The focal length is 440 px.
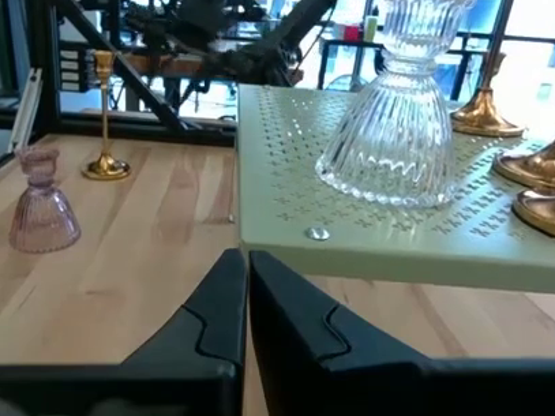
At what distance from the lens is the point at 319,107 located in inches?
15.04

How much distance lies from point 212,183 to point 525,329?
15.20 inches

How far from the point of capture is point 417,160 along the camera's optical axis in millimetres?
217

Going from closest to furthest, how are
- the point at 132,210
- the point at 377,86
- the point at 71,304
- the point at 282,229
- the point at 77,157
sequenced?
the point at 282,229 < the point at 377,86 < the point at 71,304 < the point at 132,210 < the point at 77,157

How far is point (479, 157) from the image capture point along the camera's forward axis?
0.989ft

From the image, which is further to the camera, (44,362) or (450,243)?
(44,362)

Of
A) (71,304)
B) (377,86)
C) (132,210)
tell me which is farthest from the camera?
(132,210)

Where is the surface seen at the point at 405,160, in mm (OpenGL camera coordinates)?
(59, 22, -217)

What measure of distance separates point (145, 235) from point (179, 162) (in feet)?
0.758

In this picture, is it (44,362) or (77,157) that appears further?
(77,157)

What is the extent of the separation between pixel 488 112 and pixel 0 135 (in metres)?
0.725

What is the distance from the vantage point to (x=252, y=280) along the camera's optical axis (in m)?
0.093

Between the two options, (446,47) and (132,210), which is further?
(132,210)

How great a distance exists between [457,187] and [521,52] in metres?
4.679

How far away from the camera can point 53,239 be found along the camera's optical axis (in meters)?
0.408

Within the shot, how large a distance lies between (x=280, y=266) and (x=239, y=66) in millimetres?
595

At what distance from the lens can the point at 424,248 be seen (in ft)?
0.579

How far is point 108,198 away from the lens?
0.528m

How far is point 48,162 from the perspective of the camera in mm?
393

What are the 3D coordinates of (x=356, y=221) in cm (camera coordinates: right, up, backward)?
(3.2, -0.6, -19.0)

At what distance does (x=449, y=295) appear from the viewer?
433 mm

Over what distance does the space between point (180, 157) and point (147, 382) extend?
682 mm

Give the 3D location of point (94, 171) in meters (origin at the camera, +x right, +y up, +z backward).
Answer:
(-0.253, 0.051, -0.585)
